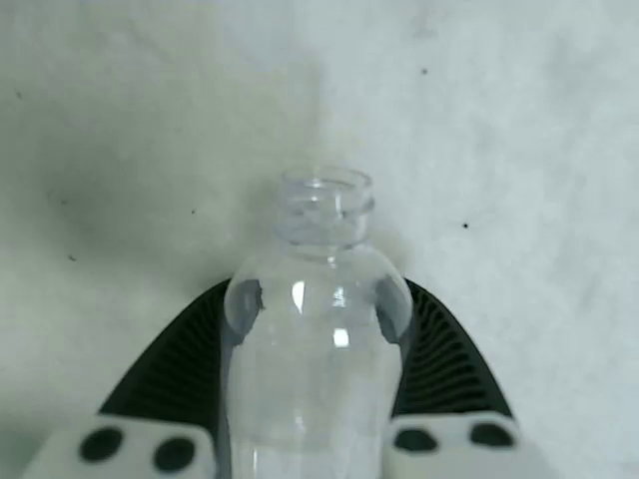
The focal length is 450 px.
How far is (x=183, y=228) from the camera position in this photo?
121 mm

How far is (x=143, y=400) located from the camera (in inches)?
3.31

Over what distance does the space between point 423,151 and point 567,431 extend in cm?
10.8

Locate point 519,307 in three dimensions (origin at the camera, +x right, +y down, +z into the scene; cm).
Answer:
(5.4, 1.9, 12.8)

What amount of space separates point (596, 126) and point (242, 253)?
93 mm

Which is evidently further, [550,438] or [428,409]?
[550,438]

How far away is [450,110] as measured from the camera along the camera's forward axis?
0.105m

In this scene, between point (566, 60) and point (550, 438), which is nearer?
point (566, 60)

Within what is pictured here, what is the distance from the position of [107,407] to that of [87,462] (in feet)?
0.048

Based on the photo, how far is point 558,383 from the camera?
0.457 ft

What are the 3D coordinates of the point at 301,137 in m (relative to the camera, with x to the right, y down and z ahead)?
(-0.007, -0.025, 0.110)

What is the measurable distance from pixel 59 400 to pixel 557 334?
158 millimetres

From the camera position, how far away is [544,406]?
14.4cm

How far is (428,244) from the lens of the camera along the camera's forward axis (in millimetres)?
120

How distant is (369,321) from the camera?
0.127m

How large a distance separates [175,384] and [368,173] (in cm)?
6.5

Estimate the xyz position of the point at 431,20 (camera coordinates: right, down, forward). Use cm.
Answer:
(2.2, -4.8, 9.8)

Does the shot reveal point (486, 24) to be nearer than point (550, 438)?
Yes

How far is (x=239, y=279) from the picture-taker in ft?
0.398

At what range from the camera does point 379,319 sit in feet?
0.403

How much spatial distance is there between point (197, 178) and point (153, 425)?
61mm
